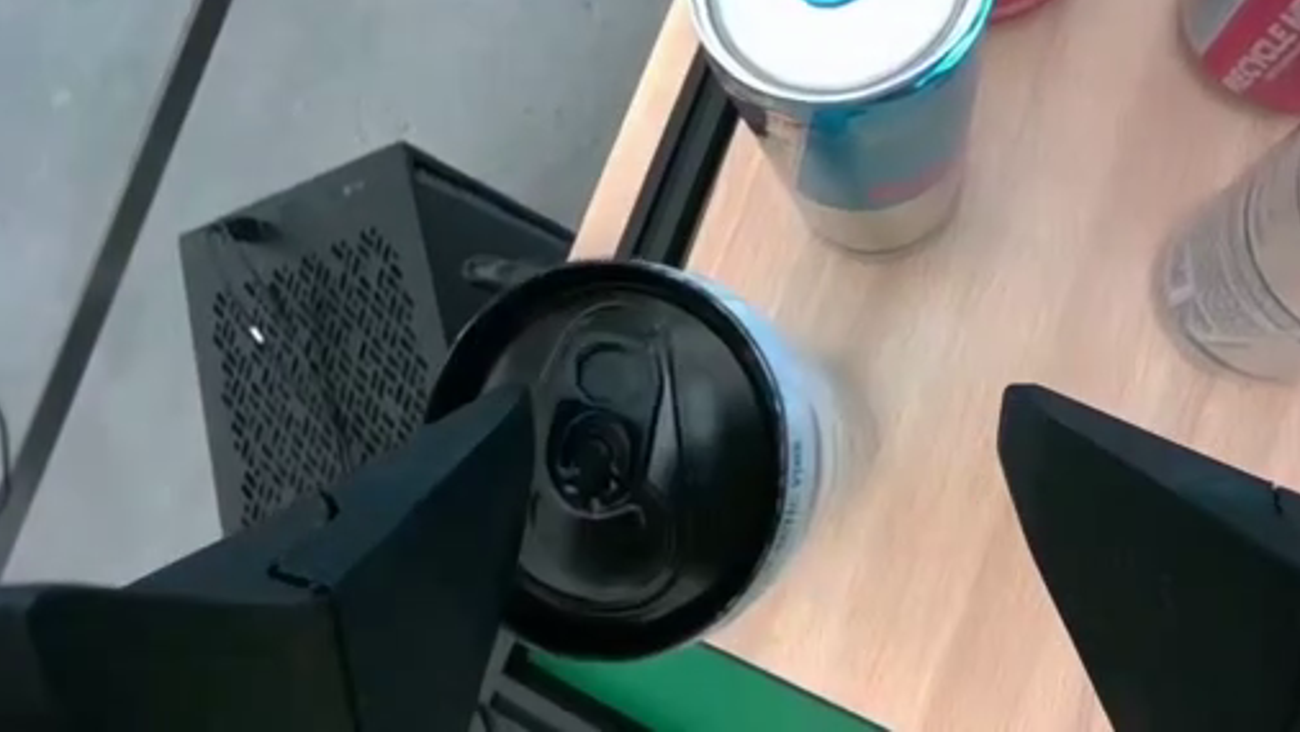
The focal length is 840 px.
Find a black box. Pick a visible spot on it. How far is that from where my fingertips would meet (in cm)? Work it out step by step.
Where the fingertips would meet: at (768, 423), depth ≈ 11.0 cm
Black box: at (353, 324), depth ≈ 67.1 cm
Forward = object depth - fingertip depth = 67.1 - 11.0 = 56.1 cm
Right of the fingertips ≈ -28.3 cm
Down from the fingertips ≈ 1.9 cm
Total distance = √(forward² + right² + down²) = √(56.1² + (-28.3)² + 1.9²) = 62.9 cm
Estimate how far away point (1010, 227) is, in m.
0.273
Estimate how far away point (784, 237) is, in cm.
28.7
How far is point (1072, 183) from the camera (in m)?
0.268
